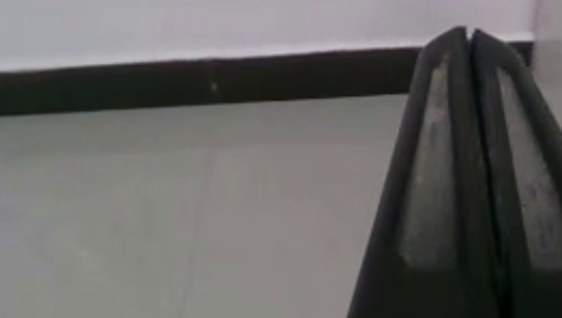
The distance between the lens and point (37, 78) is 76.8 centimeters.
The vector from point (269, 211) to point (327, 108) has a length of 13.5 centimeters.
The depth at point (159, 48) is 74.0 centimeters.
The distance separating point (370, 16) and point (37, 78) is roughly 34.9 centimeters.
In camera coordinates, point (269, 211) has a depth of 69.2 centimeters.
From where the picture was taken, point (487, 11) is about 68.0 centimeters away.
Relative to the camera, point (370, 16) sits at a depth of 69.5 centimeters.
